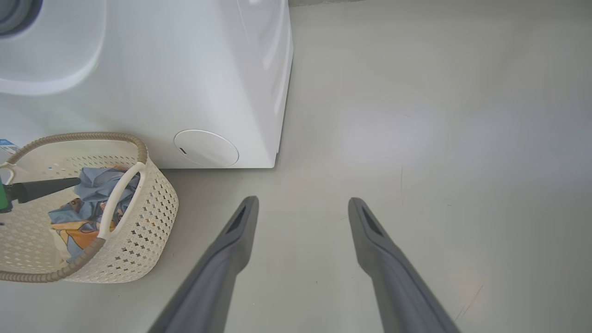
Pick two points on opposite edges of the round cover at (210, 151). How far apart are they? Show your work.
Actual span ≈ 10.2 cm
Edge pixels: (174, 137), (236, 161)
Span in the image = √((236 - 174)² + (161 - 137)²) = 66 px
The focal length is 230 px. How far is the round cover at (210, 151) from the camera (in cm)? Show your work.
Depth = focal length · actual span / span in the image = 230 · 10.2 / 66 = 35.5 cm
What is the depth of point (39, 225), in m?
0.352
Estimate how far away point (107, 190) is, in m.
0.351
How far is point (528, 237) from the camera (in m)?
0.311
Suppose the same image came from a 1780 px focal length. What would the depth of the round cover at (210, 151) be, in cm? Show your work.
Depth = focal length · actual span / span in the image = 1780 · 10.2 / 66 = 275.1 cm
